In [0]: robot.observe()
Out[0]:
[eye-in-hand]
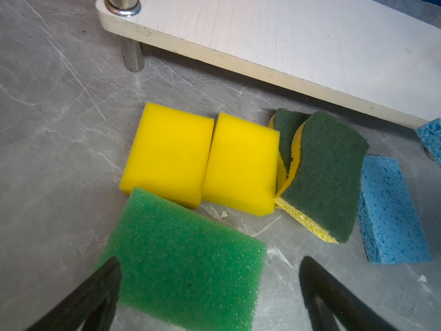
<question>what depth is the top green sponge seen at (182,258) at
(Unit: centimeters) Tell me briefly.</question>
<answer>The depth is 13 cm.</answer>
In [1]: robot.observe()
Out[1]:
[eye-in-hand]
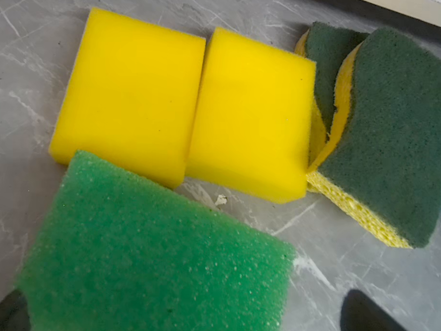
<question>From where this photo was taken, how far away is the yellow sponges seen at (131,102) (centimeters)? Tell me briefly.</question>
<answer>Somewhere near 17 cm.</answer>
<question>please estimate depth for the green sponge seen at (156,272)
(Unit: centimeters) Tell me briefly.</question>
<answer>Around 14 cm.</answer>
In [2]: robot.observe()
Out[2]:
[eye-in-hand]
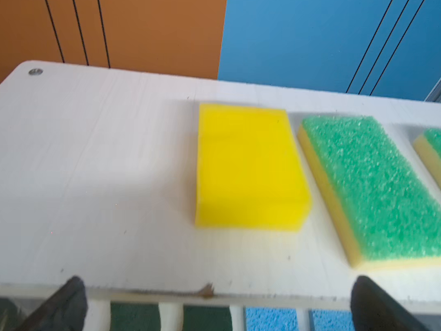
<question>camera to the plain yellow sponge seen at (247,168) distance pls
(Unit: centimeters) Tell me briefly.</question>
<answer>About 18 cm.</answer>
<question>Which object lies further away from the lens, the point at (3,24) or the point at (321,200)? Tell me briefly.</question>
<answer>The point at (3,24) is further.</answer>
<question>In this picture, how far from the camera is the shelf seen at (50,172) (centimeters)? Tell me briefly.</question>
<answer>The depth is 19 cm.</answer>
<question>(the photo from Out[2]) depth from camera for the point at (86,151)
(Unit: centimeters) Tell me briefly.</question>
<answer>21 cm from the camera.</answer>
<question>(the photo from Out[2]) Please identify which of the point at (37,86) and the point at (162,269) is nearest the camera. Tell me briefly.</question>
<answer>The point at (162,269) is closer.</answer>
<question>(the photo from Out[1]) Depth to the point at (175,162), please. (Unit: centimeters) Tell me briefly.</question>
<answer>I'd estimate 17 cm.</answer>
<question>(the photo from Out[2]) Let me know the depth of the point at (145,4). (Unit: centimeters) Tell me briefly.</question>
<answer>That's 42 cm.</answer>
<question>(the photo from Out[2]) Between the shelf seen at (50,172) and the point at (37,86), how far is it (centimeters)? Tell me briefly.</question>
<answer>Around 10 cm, point to point.</answer>
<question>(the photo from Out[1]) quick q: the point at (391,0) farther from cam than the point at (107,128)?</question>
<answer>Yep</answer>
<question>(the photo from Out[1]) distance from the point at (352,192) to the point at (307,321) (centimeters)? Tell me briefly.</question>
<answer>It's about 8 cm.</answer>
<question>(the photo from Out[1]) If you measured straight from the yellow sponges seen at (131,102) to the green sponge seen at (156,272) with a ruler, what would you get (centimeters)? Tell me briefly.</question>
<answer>That's roughly 8 cm.</answer>
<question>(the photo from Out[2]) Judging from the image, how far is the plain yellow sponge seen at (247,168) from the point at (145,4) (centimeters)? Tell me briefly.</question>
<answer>I get 37 cm.</answer>
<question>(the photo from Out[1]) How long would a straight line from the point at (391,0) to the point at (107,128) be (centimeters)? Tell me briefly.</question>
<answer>Best guess: 19 cm.</answer>
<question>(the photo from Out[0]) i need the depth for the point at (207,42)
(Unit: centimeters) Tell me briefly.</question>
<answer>Close to 17 cm.</answer>
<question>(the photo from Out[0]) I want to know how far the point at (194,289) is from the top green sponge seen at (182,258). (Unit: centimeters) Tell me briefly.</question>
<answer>Roughly 2 cm.</answer>
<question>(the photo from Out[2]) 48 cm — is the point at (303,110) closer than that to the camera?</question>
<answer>Yep</answer>
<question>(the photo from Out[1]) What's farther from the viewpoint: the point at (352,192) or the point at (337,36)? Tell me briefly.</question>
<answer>I think the point at (337,36).</answer>
